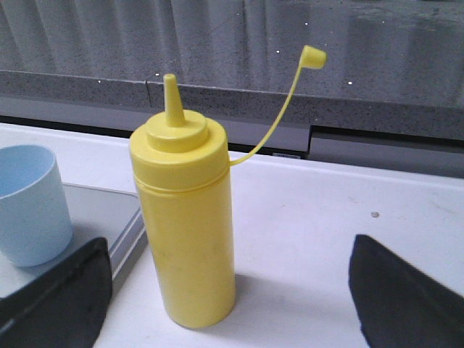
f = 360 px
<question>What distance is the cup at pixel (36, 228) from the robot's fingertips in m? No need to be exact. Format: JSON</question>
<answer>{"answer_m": 0.22}</answer>
